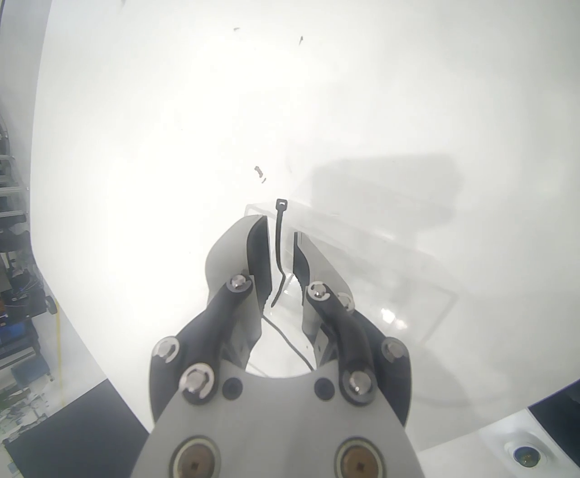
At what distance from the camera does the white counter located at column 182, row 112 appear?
16.8cm
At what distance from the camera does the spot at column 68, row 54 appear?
22.1cm
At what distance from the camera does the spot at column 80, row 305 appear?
35.7cm
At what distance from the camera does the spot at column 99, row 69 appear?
20.2cm
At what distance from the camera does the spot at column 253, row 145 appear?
14.7cm
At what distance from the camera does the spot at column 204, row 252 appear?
19.2cm
